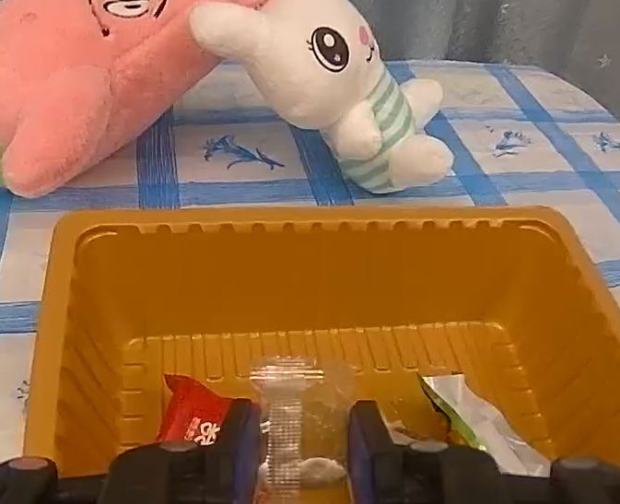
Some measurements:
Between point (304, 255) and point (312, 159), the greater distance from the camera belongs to point (312, 159).
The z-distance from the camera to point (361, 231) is 34.4 cm.
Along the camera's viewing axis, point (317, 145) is 52.5 cm out.
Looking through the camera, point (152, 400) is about 32.3 cm away.
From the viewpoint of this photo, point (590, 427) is 30.9 cm away.
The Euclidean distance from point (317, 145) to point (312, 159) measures 2.1 cm.
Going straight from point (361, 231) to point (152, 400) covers 13.3 cm.
